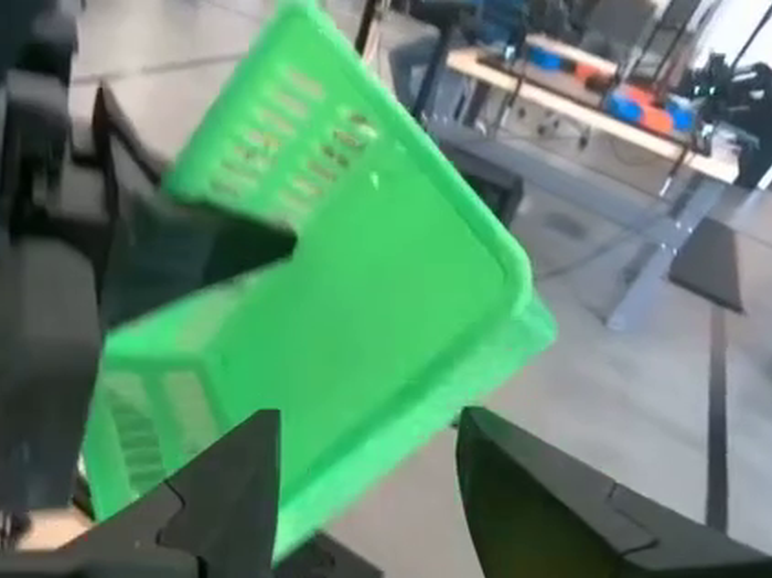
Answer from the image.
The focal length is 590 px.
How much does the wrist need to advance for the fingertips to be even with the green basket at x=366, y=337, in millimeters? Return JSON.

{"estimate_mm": 83}

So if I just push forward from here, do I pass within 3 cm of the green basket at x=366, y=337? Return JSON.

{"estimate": true}

